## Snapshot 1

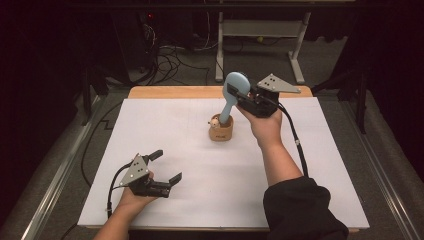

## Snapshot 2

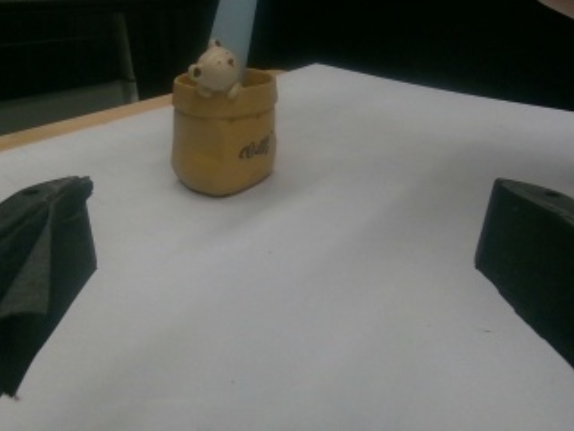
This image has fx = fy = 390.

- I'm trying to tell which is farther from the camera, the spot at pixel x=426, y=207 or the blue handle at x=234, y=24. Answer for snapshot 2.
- That would be the spot at pixel x=426, y=207.
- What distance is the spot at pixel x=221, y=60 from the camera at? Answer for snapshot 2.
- 9.4 inches from the camera.
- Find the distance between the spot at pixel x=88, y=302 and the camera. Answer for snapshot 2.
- The depth is 7.7 inches.
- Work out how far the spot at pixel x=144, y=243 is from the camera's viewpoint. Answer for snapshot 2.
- It's about 9.4 inches away.
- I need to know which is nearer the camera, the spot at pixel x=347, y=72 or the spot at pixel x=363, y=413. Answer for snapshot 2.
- The spot at pixel x=363, y=413 is closer to the camera.
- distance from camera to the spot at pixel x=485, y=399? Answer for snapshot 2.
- About 6.4 inches from the camera.
